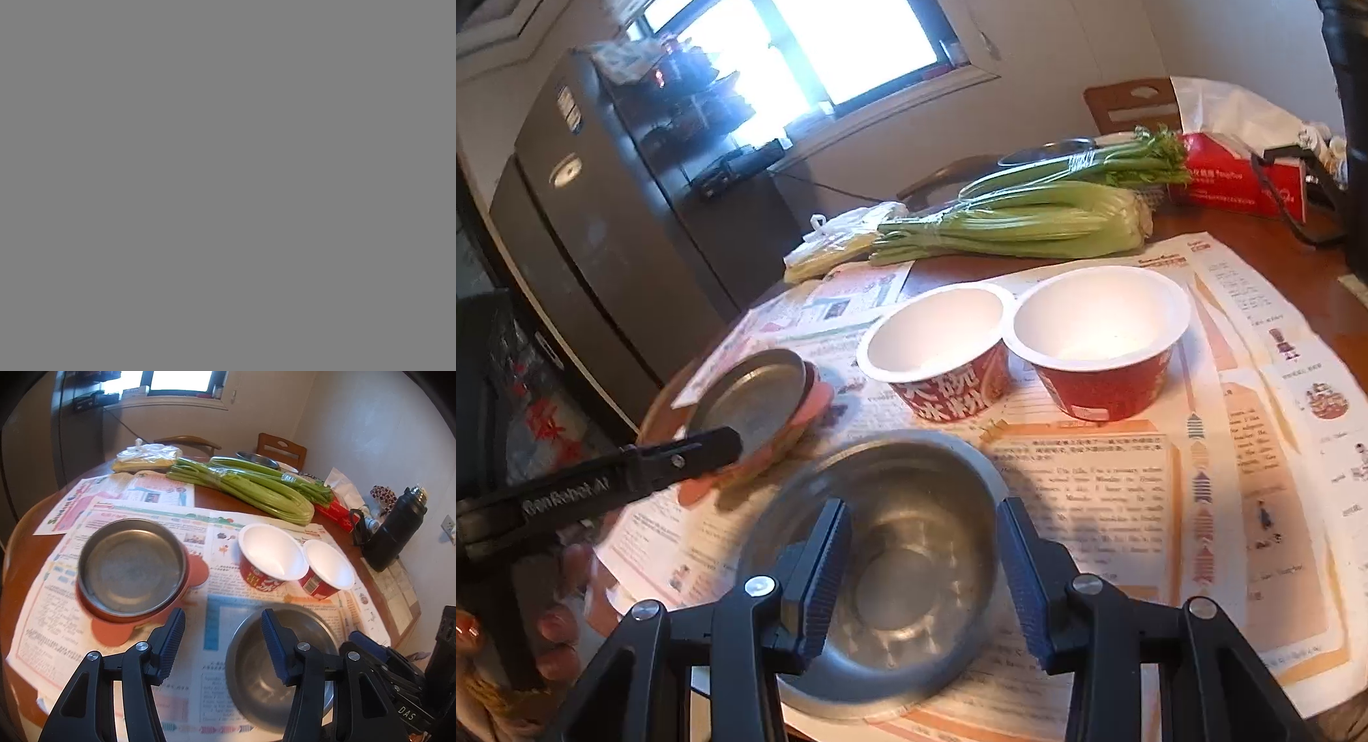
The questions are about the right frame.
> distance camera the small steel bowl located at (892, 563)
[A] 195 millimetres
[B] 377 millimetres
[A]
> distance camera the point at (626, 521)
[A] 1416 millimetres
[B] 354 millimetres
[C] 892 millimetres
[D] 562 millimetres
[B]
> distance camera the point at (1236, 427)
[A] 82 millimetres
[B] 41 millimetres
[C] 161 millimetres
[C]
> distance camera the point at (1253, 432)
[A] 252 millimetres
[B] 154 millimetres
[B]
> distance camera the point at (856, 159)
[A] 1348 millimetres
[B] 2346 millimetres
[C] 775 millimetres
[A]
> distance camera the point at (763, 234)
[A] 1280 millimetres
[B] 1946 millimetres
[A]
